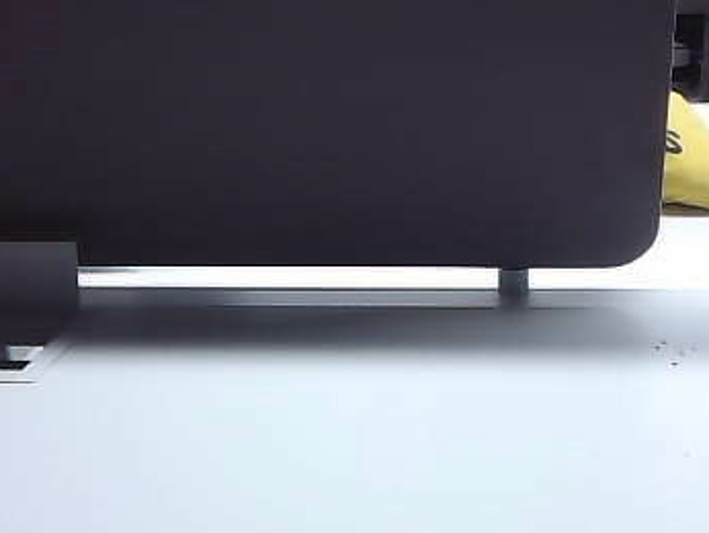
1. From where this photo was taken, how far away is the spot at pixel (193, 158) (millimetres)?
659
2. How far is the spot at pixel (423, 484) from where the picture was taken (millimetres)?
462
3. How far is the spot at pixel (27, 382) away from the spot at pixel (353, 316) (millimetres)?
217
